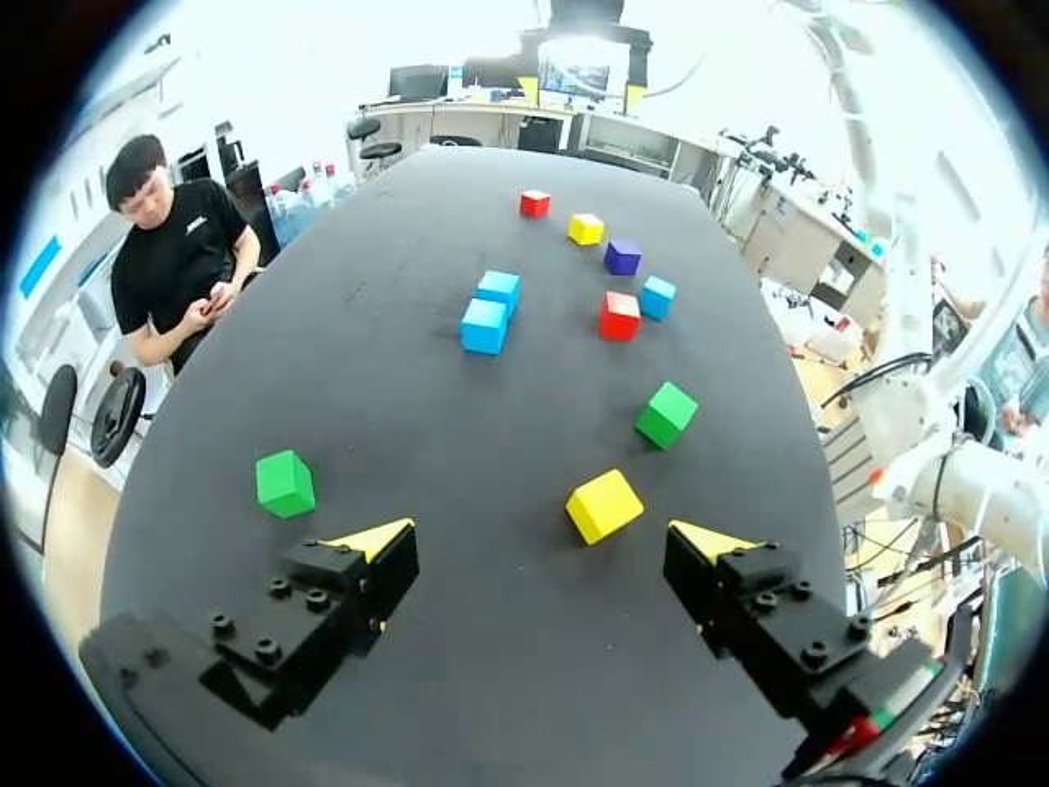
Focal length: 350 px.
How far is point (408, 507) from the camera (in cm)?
19.6
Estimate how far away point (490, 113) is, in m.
2.173
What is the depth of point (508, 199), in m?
0.471
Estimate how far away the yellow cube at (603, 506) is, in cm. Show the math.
True size ~ 3.2 cm
Endpoints: (588, 482), (618, 530)
Apparent size = sqrt((618 - 588)**2 + (530 - 482)**2) = 57 px
Depth = focal length * true size / apparent size = 350 * 3.2 / 57 = 19.6 cm
